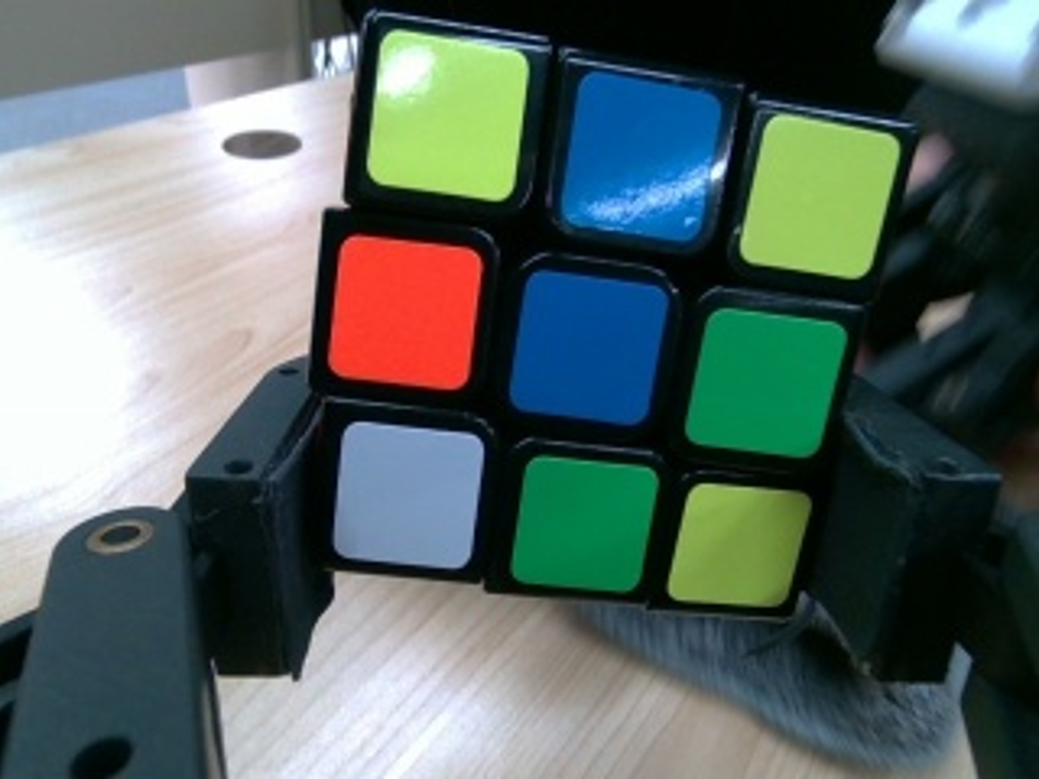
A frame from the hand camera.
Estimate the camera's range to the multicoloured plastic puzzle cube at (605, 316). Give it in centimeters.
8.0

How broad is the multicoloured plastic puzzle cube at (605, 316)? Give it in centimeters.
6.2

